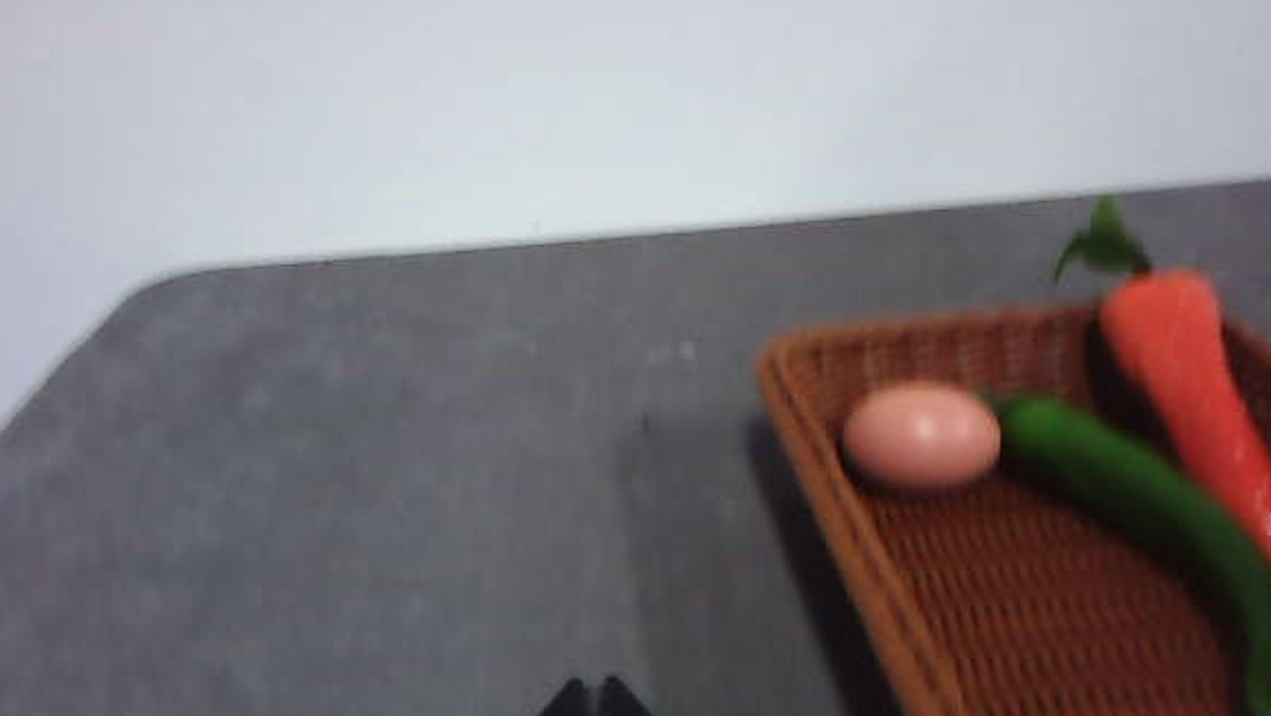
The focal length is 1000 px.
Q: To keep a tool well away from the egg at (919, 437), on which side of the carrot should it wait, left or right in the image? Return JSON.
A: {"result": "right"}
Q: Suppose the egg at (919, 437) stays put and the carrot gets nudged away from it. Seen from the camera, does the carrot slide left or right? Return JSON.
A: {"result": "right"}
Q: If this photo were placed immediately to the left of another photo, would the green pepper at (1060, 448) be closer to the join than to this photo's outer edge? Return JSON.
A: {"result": "yes"}
